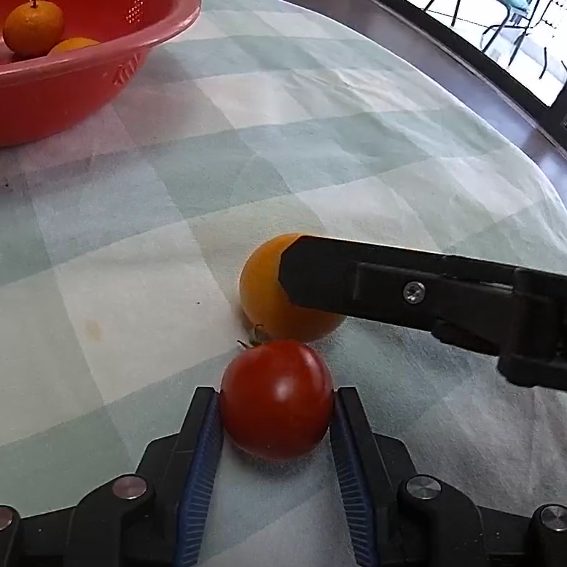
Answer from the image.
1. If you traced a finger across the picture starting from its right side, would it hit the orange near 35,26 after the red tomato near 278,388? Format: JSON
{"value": "yes"}
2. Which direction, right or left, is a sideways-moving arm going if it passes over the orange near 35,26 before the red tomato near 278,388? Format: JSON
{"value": "right"}
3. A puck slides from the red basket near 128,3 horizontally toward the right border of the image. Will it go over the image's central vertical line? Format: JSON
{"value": "yes"}
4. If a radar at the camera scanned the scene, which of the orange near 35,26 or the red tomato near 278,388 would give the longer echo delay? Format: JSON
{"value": "the orange"}
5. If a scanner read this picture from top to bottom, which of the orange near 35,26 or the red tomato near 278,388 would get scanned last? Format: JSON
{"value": "the red tomato"}
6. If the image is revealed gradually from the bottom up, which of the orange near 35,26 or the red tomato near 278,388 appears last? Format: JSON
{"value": "the orange"}
